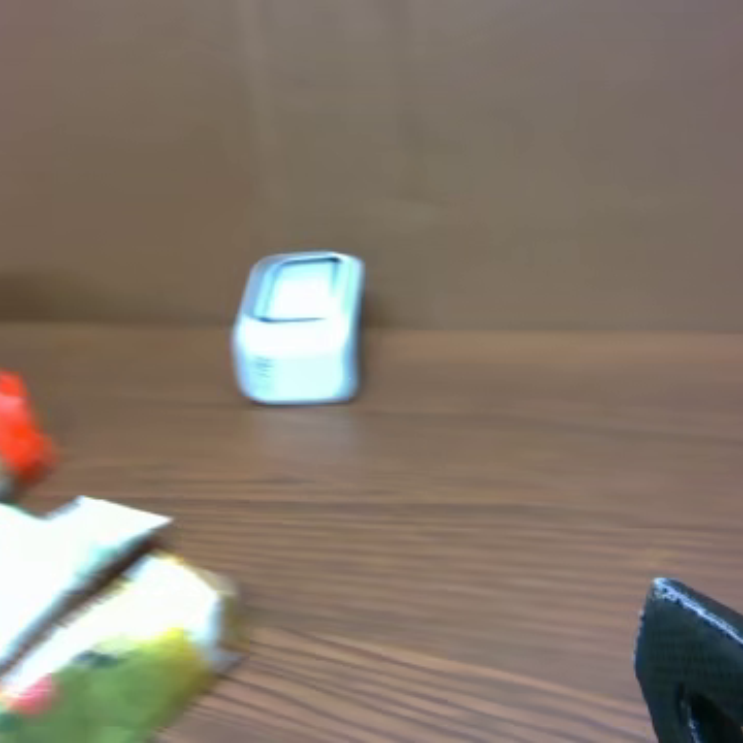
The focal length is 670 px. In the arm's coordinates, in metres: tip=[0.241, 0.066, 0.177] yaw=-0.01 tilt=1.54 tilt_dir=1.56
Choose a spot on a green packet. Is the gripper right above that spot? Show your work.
Green packet: at (139, 651)
Spot straight below the gripper: below the picture
Error right in the picture: about -0.097 m
Error up in the picture: about 0.137 m
Picture right, in the arm's axes = (cos(yaw), sin(yaw)) = (cos(-0.01), sin(-0.01)) = (1.000, -0.010)
Picture up, in the arm's axes = (-sin(yaw), cos(yaw)) = (0.010, 1.000)
Move = error right * picture right + error up * picture up = -0.097 * (1.000, -0.010) + 0.137 * (0.010, 1.000) = (-0.096, 0.138) m
Target = tip + move = (0.241, 0.066) + (-0.096, 0.138) = (0.145, 0.204) m
Distance to move = sqrt((-0.096)^2 + 0.138^2) = 0.168 m
Lined up (within 0.02 m)? 0.168 >= 0.02, so no
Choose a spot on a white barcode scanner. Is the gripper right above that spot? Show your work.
White barcode scanner: at (296, 329)
Spot straight below the gripper: below the picture
Error right in the picture: about -0.031 m
Error up in the picture: about 0.425 m
Picture right, in the arm's axes = (cos(yaw), sin(yaw)) = (cos(-0.01), sin(-0.01)) = (1.000, -0.010)
Picture up, in the arm's axes = (-sin(yaw), cos(yaw)) = (0.010, 1.000)
Move = error right * picture right + error up * picture up = -0.031 * (1.000, -0.010) + 0.425 * (0.010, 1.000) = (-0.027, 0.425) m
Target = tip + move = (0.241, 0.066) + (-0.027, 0.425) = (0.214, 0.491) m
Distance to move = sqrt((-0.027)^2 + 0.425^2) = 0.426 m
Lined up (within 0.02 m)? 0.426 >= 0.02, so no
